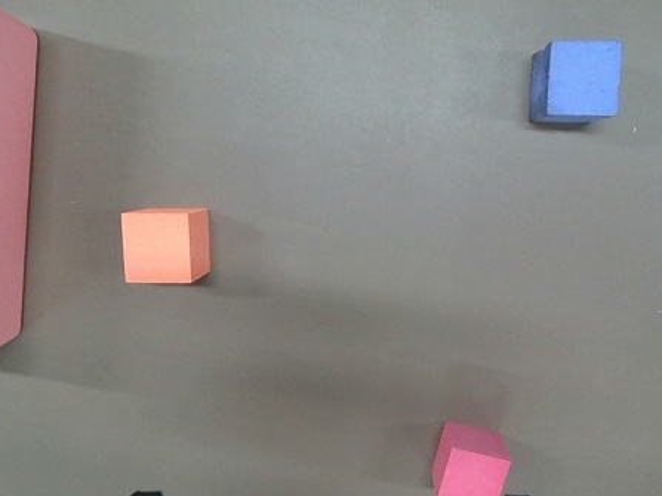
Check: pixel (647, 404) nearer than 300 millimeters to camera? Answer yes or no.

No.

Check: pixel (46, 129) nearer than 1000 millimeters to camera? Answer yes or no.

Yes.

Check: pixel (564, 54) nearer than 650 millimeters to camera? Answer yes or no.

Yes.

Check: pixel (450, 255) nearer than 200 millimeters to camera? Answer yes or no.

No.

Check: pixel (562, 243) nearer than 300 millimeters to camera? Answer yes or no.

No.

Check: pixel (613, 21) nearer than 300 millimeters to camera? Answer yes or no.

No.

